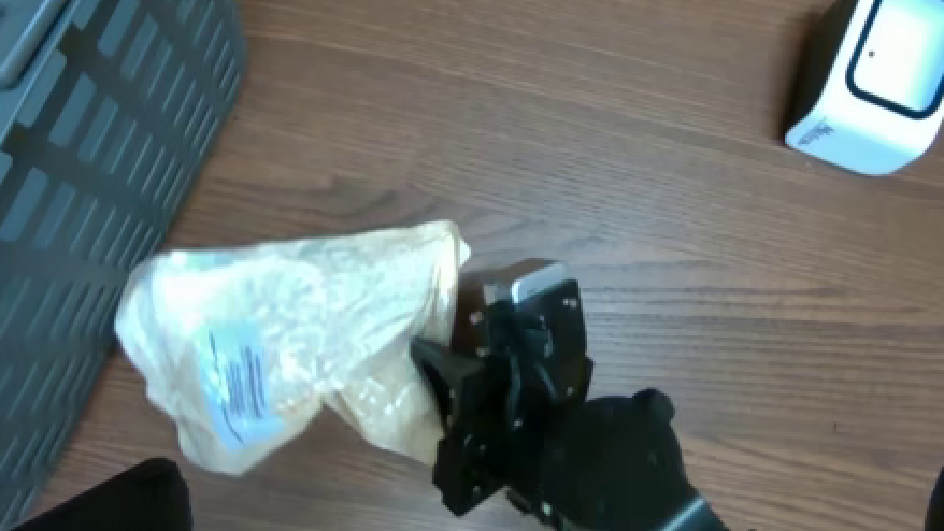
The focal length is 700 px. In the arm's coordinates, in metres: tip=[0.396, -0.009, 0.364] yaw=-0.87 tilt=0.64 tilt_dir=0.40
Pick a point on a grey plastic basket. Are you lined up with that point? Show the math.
Grey plastic basket: at (50, 46)
Spot straight below the gripper: (423, 390)
Error right in the image ≈ -0.118 m
Error up in the image ≈ 0.105 m
Image right, in the arm's axes = (cos(yaw), sin(yaw)) = (cos(-0.87), sin(-0.87)) = (0.645, -0.764)
Image up, in the arm's axes = (-sin(yaw), cos(yaw)) = (0.764, 0.645)
Move = error right × image right + error up × image up = -0.118 × (0.645, -0.764) + 0.105 × (0.764, 0.645) = (0.004, 0.158) m
New position = tip + move = (0.396, -0.009) + (0.004, 0.158) = (0.400, 0.149) m
Length of the move = √(0.004² + 0.158²) = 0.158 m
Lined up (within 0.02 m)? 0.158 ≥ 0.02, so no
